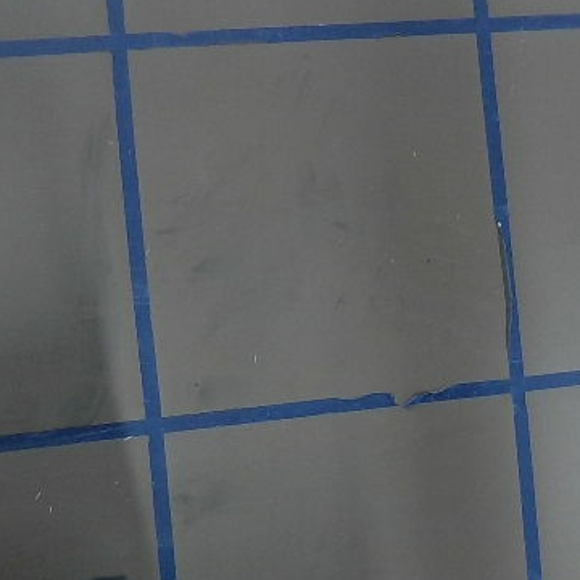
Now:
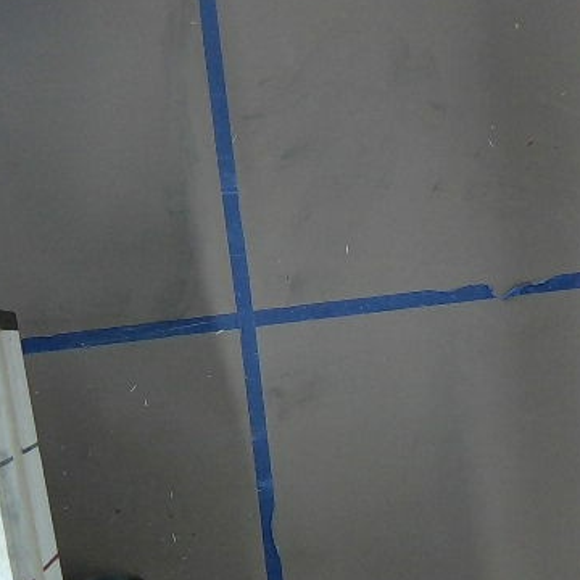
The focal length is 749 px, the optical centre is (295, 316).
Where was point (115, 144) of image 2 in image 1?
[29, 254]
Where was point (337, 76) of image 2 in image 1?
[247, 196]
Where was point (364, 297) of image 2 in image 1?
[271, 404]
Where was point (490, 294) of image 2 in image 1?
[392, 402]
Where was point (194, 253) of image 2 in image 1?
[104, 361]
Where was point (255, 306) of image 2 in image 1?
[164, 413]
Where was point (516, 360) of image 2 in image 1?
[418, 466]
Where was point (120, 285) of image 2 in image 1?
[29, 392]
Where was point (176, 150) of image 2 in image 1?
[90, 262]
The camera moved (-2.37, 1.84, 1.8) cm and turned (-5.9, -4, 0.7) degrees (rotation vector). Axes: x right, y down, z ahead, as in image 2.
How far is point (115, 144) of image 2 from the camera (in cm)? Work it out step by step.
In image 1: (29, 254)
Lens distortion: small
Without the rotation = (29, 254) rotated by (5.9, 4, -0.7) degrees = (82, 181)
Disparity in y = 181 - 144 = 37 px
Pixels from centre = 181 - 316 = -135 px
Depth = (focal length · move down - pixels from centre · move ahead) / disparity = (749 · 1.84 - (-135) · 1.8) / 37 = (1378.16 - (-243)) / 37 = 1621.16 / 37 = 43.8 cm
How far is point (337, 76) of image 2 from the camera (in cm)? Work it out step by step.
In image 1: (247, 196)
Lens distortion: small
Without the rotation = (247, 196) rotated by (5.9, 4, -0.7) degrees = (297, 116)
Disparity in x = 297 - 337 = -40 px
Pixels from centre = 297 - 295 = 2 px
Depth = (focal length · move right - pixels from centre · move ahead) / disparity = (749 · (-2.37) - 2 · 1.8) / (-40) = (-1775.13 - 3.6) / (-40) = -1778.73 / (-40) = 44.5 cm
